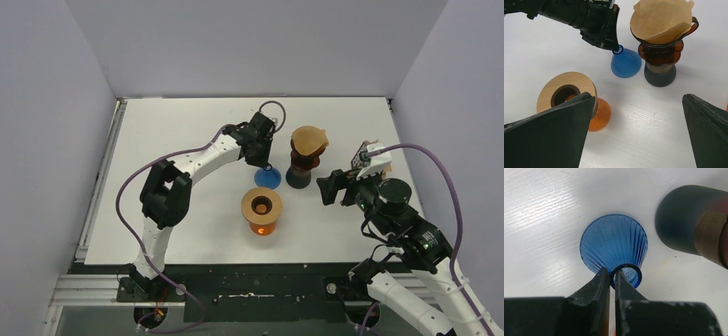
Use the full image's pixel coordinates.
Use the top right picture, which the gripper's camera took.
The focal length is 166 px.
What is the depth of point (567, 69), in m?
0.52
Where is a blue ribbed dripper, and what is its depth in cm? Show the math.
Position in the image: (625, 64)
Opposite edges: (612, 57), (639, 69)
Apparent span = √((639 − 612)² + (69 − 57)²) = 30 px
True span ≈ 8.5 cm
Distance from the camera = focal length × true span / apparent span = 166 × 8.5 / 30 = 47.0 cm
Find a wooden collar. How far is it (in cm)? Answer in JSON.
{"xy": [567, 93], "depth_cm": 34.0}
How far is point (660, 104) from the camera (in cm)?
43.9
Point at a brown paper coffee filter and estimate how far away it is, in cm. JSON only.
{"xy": [659, 16], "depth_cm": 32.1}
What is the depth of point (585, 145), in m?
0.42
